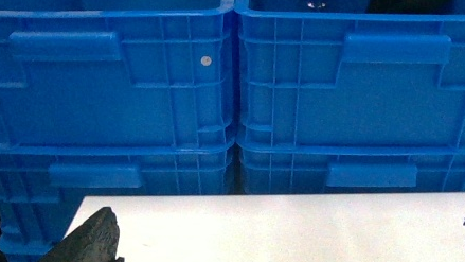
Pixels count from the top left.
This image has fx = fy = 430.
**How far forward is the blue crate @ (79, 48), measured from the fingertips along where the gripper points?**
Approx. 30.9 cm.

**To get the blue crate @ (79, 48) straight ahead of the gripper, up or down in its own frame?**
Move the gripper down.

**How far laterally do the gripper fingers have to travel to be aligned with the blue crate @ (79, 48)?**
That's 17.5 cm to the left.

